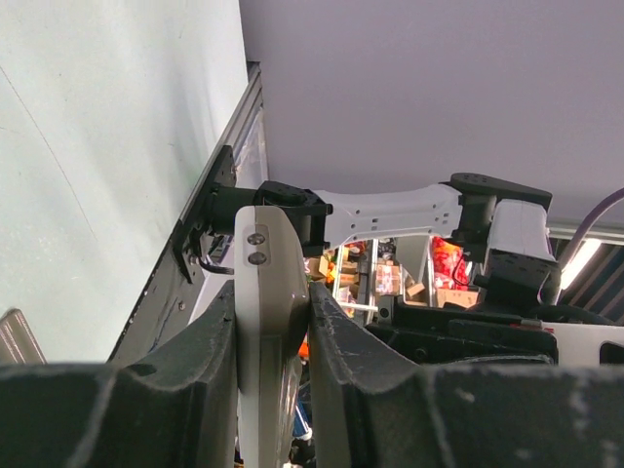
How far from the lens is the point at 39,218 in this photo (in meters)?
0.250

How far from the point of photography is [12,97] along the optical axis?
8.67 inches

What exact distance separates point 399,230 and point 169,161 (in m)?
0.293

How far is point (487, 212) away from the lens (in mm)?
557

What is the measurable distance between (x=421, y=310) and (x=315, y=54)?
553mm

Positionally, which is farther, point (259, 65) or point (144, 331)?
point (259, 65)

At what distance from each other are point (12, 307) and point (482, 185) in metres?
0.519

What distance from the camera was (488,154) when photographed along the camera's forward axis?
0.783 m

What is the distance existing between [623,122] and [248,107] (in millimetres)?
610

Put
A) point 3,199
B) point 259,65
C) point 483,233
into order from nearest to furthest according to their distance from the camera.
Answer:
point 3,199, point 483,233, point 259,65

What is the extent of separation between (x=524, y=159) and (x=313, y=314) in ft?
2.578

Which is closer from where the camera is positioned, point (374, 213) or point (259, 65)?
point (374, 213)

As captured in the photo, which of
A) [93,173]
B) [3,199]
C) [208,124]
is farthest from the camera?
[208,124]

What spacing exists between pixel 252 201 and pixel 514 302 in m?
0.306

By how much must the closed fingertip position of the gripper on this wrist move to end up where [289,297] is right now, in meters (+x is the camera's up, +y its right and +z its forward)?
(0.002, 0.006, -0.037)

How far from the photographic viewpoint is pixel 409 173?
0.835 meters

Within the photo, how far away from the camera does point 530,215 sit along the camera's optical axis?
50.3cm

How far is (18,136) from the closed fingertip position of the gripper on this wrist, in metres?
0.190

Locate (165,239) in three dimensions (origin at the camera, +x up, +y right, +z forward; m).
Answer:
(-0.006, -0.156, 0.435)

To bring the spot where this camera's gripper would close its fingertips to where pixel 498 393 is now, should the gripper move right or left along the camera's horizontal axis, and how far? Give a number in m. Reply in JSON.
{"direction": "right", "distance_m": 0.026}

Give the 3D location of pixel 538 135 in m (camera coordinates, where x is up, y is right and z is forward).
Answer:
(0.170, 0.387, 0.742)

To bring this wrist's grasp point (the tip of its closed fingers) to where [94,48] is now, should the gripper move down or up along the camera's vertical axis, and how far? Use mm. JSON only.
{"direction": "up", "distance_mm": 151}

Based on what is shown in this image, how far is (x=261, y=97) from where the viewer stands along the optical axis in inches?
29.61

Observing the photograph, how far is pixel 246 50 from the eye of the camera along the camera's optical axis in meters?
0.699

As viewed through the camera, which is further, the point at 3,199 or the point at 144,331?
the point at 144,331

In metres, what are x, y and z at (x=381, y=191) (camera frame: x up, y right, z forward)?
(0.088, 0.142, 0.878)

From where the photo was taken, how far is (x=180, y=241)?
45.9 centimetres
